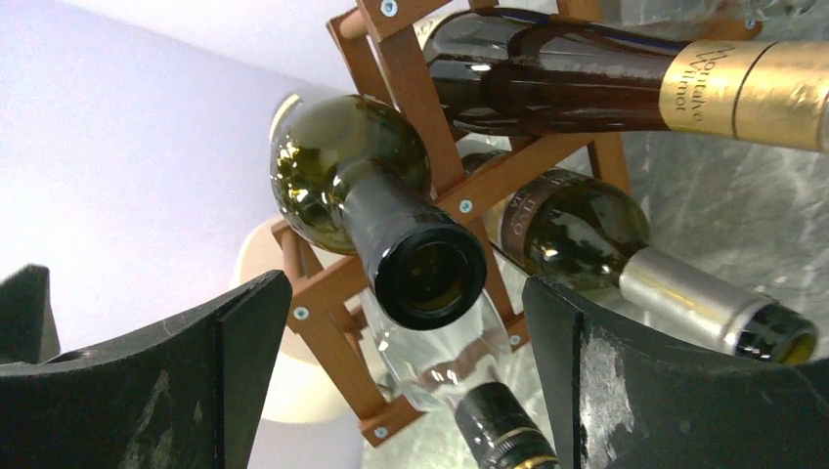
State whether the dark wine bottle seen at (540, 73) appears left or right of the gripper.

right

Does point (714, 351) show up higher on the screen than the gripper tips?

no

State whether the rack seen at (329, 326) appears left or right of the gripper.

left

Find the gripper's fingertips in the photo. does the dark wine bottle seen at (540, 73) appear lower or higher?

higher

